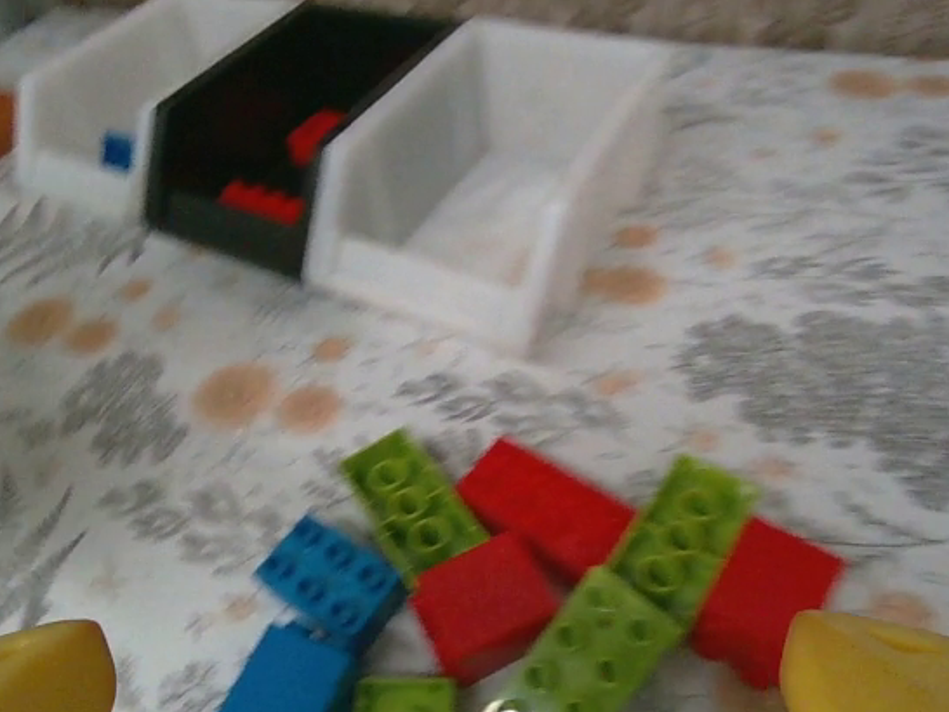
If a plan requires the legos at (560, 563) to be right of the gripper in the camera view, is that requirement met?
Yes
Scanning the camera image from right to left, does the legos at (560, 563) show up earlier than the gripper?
Yes
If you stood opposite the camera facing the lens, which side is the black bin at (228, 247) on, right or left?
Right
